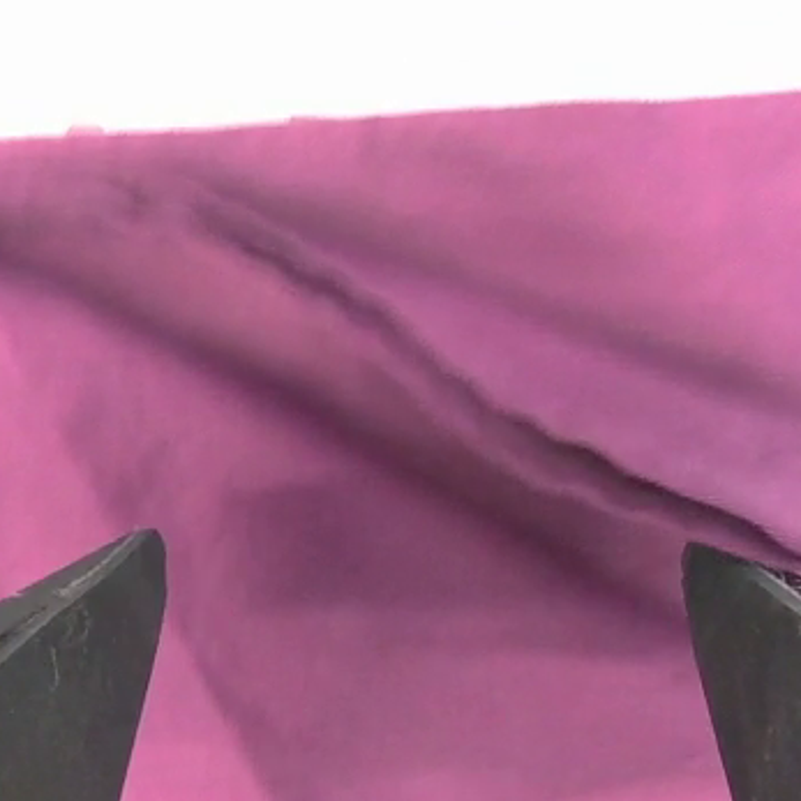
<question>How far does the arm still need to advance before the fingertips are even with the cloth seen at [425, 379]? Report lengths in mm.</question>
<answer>About 44 mm, forward only.</answer>
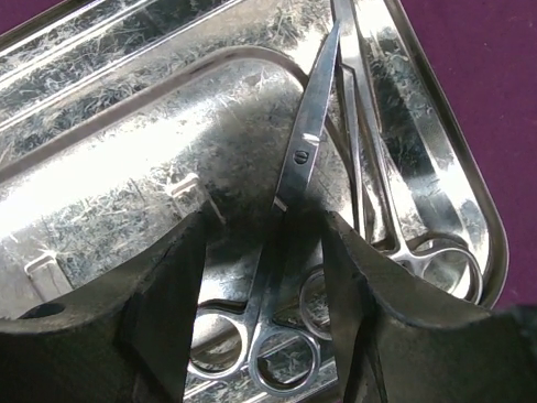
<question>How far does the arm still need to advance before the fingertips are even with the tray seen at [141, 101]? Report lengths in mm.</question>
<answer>About 27 mm, forward only.</answer>
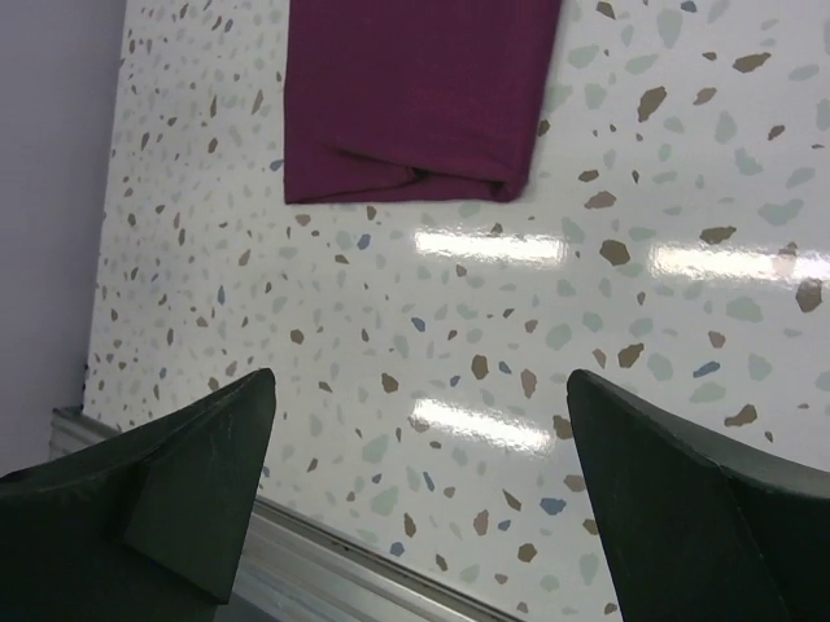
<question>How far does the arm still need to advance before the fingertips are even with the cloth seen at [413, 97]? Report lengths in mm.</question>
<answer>About 335 mm, forward only.</answer>
